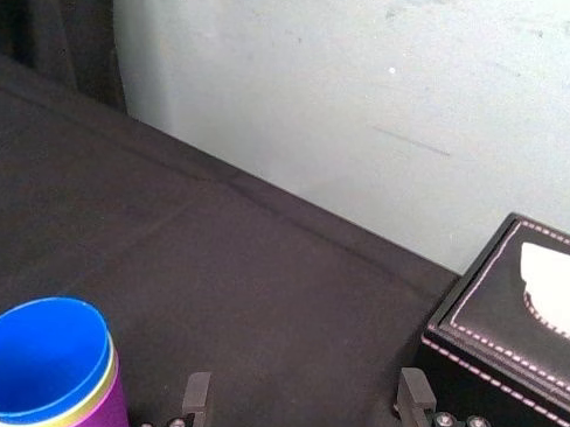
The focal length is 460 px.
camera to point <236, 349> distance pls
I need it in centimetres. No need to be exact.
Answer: Somewhere near 33 centimetres.
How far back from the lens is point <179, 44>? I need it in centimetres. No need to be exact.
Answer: The camera is 88 centimetres from point <179, 44>.
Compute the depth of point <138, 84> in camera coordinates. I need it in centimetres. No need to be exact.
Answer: About 103 centimetres from the camera.
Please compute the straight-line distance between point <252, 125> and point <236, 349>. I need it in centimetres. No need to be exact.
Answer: approx 59 centimetres
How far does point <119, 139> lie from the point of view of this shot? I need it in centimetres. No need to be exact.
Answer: Its depth is about 55 centimetres.
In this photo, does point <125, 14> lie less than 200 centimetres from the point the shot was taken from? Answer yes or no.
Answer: yes
